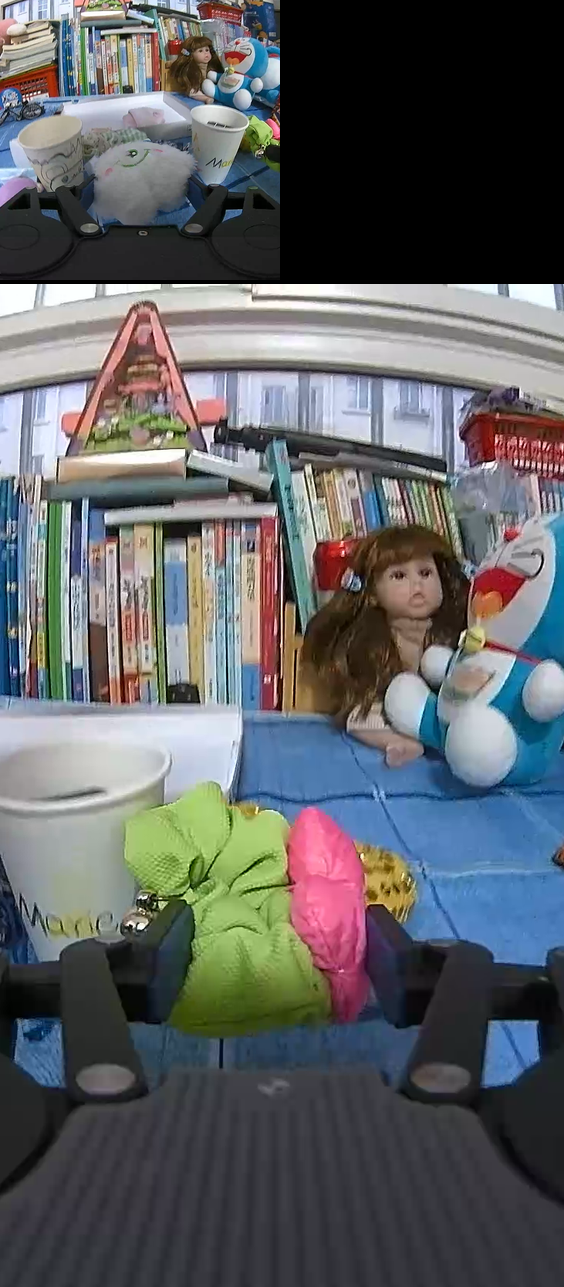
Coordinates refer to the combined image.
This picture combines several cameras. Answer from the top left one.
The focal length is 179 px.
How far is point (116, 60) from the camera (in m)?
0.580
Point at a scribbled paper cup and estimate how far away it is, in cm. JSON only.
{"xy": [53, 150], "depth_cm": 15.1}
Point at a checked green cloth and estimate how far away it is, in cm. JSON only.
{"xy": [115, 136], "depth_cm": 23.9}
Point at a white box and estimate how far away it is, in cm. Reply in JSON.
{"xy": [172, 102], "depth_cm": 45.4}
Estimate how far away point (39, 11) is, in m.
0.607
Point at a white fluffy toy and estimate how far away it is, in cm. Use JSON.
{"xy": [141, 169], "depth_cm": 12.9}
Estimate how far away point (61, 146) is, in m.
0.154
